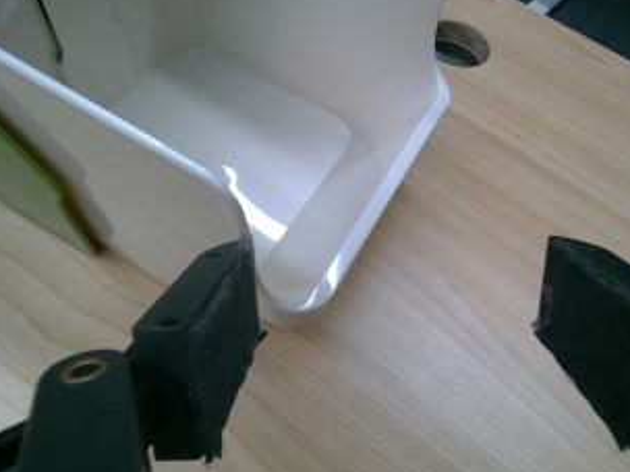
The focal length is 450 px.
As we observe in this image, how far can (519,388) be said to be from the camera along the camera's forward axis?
7.44 inches

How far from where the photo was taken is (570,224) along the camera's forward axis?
0.23 metres

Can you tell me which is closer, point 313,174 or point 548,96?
point 313,174

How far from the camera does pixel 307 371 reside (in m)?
0.19

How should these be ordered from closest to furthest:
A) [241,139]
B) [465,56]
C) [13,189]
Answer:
[13,189]
[241,139]
[465,56]

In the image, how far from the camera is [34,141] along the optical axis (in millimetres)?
143

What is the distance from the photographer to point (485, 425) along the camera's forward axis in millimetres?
181

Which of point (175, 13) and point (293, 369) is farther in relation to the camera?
point (175, 13)

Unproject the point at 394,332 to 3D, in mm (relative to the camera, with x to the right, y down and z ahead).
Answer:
(36, 43, 198)

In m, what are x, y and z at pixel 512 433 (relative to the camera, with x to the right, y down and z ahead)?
(0.082, 0.083, 0.180)

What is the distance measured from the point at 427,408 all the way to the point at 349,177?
4.69 inches

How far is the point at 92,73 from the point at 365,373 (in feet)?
0.64

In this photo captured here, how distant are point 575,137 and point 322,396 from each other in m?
0.22

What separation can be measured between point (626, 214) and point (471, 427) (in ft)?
0.52

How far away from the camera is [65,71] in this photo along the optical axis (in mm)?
220

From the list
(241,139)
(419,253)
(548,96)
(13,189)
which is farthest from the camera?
(548,96)

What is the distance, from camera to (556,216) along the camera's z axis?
0.775 feet

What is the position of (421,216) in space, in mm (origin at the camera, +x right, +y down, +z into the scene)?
(56, -10, 230)

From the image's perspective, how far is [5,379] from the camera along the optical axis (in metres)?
0.18

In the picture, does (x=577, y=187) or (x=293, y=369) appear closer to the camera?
(x=293, y=369)

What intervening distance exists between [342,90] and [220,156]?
0.243ft

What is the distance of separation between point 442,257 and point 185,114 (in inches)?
6.17

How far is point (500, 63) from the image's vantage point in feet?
0.97
